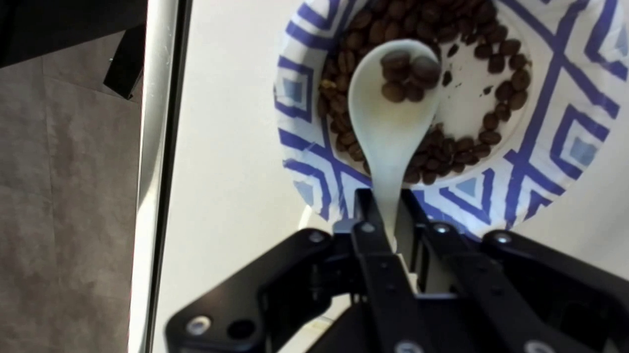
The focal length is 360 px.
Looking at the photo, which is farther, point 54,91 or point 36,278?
point 36,278

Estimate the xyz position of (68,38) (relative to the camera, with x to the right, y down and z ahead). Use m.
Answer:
(-0.359, -0.202, 0.537)

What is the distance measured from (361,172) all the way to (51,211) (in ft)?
4.982

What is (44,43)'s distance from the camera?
0.487m

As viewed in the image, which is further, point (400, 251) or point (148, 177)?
point (148, 177)

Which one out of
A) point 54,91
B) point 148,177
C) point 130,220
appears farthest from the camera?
point 130,220

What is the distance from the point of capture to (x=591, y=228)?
22.5cm

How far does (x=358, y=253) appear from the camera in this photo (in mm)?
109

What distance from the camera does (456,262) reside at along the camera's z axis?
3.96 inches

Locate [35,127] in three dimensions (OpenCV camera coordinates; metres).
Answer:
(-0.901, -0.159, 1.182)

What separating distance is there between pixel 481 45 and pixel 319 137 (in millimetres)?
91

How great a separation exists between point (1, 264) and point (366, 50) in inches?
75.27

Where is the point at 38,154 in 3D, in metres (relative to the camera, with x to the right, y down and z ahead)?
(-0.926, -0.075, 1.230)

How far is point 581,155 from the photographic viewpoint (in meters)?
0.171

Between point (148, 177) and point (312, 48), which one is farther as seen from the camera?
point (148, 177)

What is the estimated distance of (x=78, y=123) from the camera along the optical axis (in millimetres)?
1166

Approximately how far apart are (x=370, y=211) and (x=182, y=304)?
0.683 ft

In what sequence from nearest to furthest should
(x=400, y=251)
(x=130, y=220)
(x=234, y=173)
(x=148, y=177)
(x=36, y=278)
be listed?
(x=400, y=251) → (x=234, y=173) → (x=148, y=177) → (x=130, y=220) → (x=36, y=278)

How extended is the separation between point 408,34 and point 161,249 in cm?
22.0

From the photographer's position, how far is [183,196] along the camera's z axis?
9.33 inches

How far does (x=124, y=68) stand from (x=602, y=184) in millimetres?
1011

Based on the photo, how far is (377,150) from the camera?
156mm

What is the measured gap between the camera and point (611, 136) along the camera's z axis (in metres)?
0.197
